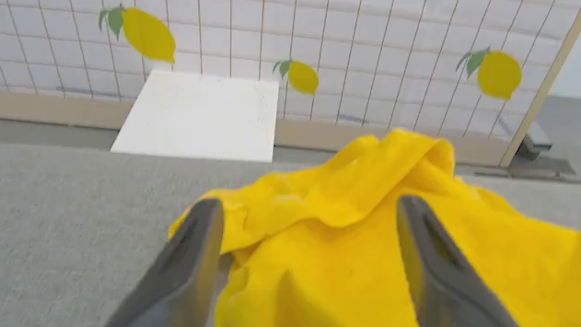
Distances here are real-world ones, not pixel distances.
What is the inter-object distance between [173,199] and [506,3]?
651 millimetres

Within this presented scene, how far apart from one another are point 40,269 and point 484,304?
201 millimetres

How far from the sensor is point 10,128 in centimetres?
83.3

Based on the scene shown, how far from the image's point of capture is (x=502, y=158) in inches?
35.08

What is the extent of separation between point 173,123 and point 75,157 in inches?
15.86

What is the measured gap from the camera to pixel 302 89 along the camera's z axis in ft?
2.614

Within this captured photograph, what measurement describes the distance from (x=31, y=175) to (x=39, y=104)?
2.141 ft

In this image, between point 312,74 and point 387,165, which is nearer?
point 387,165

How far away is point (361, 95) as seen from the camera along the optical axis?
80.2 centimetres

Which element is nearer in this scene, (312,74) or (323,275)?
(323,275)

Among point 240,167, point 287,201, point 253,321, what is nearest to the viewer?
point 253,321

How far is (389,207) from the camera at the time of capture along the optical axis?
24.1 cm

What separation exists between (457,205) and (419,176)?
0.025 meters

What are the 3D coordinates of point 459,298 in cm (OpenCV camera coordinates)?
(2.9, 2.3, 7.6)

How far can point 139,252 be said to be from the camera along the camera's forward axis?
22.0 cm

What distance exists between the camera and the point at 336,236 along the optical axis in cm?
22.9

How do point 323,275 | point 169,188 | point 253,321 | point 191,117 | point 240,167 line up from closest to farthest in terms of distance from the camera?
point 253,321 → point 323,275 → point 169,188 → point 240,167 → point 191,117

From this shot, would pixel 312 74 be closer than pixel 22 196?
No

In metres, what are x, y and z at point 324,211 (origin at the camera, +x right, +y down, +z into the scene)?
(0.018, 0.025, 0.231)

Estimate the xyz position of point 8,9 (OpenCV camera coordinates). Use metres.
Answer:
(-0.442, -0.242, 0.707)

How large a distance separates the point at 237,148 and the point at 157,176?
0.376 metres

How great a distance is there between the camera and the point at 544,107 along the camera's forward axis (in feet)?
3.380

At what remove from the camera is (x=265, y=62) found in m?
0.762
